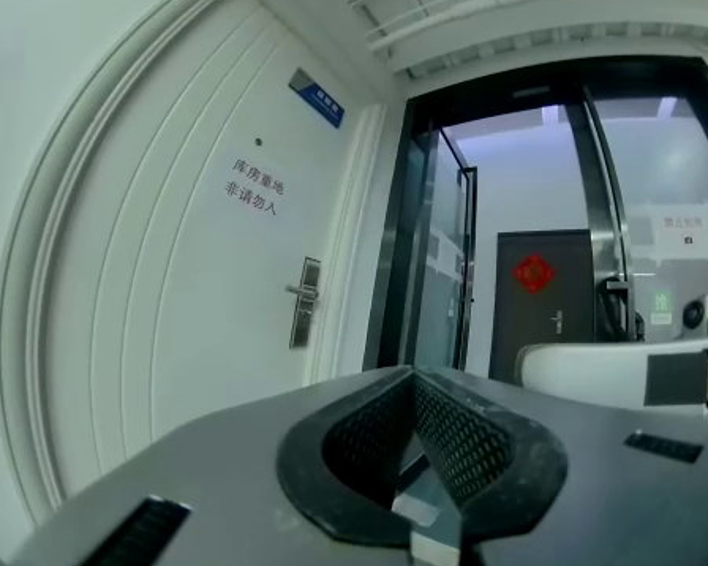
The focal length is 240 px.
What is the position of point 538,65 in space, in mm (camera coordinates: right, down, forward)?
(977, -1221, 749)

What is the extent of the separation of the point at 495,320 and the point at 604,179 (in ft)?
8.99

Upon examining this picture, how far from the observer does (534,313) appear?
8.608 feet

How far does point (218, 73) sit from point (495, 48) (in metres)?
1.52

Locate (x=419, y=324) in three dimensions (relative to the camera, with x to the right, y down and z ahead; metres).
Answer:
(0.321, 0.215, 1.159)

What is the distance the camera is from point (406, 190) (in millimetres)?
1171

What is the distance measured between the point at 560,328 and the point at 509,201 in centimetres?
205.2

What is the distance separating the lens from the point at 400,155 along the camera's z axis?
1.21 m

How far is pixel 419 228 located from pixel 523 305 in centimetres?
262.5

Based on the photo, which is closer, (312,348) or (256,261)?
(256,261)

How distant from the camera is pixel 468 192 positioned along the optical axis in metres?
1.68

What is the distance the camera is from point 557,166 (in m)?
2.59

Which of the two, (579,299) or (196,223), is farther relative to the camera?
(579,299)

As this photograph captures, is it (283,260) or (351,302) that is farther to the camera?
(351,302)

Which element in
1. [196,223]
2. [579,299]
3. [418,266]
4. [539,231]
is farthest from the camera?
[539,231]

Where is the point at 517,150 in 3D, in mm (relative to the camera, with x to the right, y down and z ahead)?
(2697, -2223, 3028)

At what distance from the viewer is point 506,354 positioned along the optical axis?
2.78m

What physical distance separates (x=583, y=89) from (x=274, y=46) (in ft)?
4.70

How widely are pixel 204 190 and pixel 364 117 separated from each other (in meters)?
0.85

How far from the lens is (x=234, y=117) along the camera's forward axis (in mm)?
629

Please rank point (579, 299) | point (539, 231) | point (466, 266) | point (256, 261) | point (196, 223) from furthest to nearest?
point (539, 231) > point (579, 299) > point (466, 266) > point (256, 261) > point (196, 223)

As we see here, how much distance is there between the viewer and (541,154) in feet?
9.08

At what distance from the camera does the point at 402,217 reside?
113.9 cm
